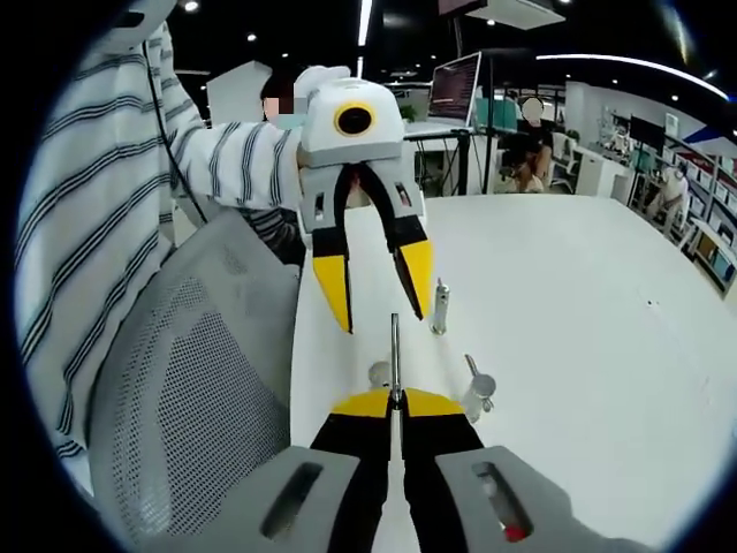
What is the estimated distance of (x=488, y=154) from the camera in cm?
160.7

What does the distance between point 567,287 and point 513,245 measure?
130mm

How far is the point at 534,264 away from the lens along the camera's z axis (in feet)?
1.153

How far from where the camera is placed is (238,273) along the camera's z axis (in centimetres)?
27.5

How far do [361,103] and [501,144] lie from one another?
239.8cm

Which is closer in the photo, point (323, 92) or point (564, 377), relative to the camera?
point (323, 92)

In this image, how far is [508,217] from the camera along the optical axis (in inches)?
19.17

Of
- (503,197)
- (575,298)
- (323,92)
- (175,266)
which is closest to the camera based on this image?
(323,92)

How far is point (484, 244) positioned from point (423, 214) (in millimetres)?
285

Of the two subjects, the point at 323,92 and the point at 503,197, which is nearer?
the point at 323,92

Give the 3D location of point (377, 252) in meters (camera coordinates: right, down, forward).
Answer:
(-0.010, -0.050, 0.407)

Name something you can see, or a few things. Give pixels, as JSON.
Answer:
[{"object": "grey mesh chair", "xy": [197, 381]}, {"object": "cotter pin", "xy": [394, 347]}]

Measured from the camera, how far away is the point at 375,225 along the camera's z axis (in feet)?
1.605

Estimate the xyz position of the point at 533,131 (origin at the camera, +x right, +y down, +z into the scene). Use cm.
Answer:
(142.7, -143.2, 166.5)

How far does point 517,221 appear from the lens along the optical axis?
0.470 meters

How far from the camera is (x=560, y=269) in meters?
0.337

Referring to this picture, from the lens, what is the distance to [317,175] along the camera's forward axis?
0.170 meters

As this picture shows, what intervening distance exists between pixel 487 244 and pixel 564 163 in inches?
133.07
